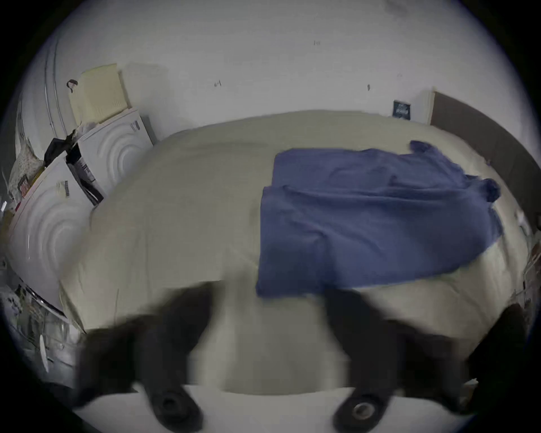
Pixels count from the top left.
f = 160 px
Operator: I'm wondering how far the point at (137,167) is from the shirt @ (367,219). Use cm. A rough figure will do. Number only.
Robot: 90
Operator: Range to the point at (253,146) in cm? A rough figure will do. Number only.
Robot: 43
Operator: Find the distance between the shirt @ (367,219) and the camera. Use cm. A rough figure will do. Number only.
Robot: 20
